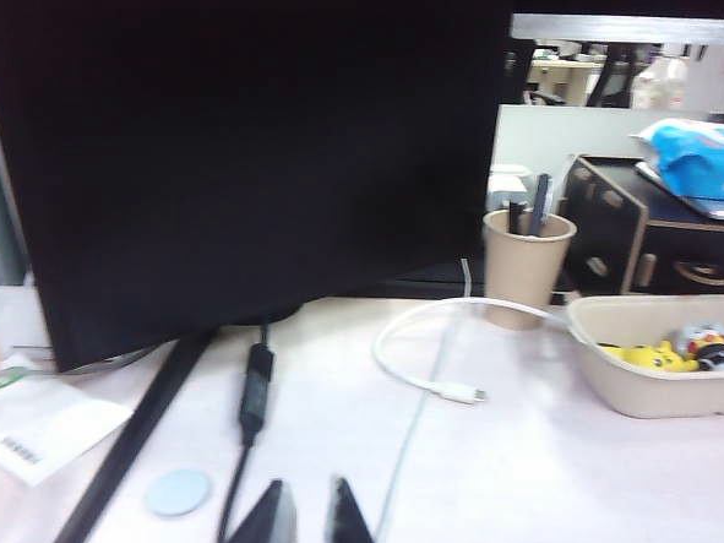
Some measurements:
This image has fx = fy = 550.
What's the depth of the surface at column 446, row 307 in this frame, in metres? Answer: 0.531 metres.
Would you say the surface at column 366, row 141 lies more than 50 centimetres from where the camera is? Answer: Nope.
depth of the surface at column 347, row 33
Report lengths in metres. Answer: 0.371 metres.
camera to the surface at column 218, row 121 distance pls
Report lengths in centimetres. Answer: 34.7 centimetres.
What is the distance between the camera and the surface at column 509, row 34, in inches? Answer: 17.5 inches.
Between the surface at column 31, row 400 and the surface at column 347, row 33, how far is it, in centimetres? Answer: 32.9 centimetres.
